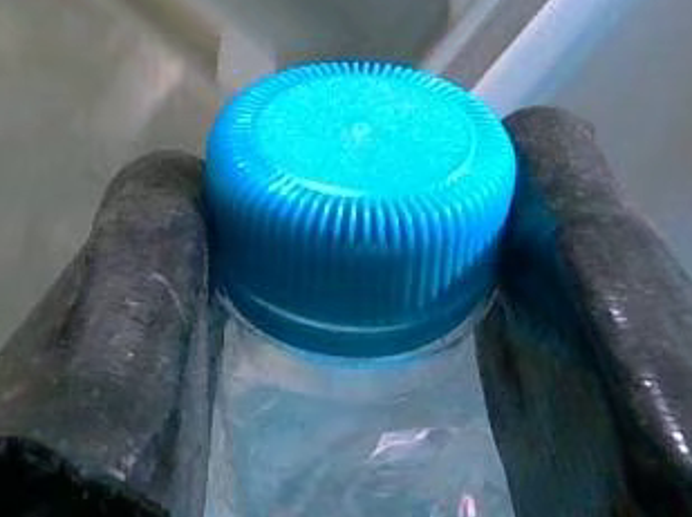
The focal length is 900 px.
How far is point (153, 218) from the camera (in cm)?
8.1
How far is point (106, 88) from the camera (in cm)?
41.4
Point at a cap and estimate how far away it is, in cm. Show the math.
Pixel: (359, 191)
Endpoints: (209, 202), (504, 217)
Span in the image = √((504 - 209)² + (217 - 202)²) = 295 px
Physical span ≈ 2.7 cm
Depth = focal length × physical span / span in the image = 900 × 2.7 / 295 = 8.2 cm
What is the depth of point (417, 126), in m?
0.087
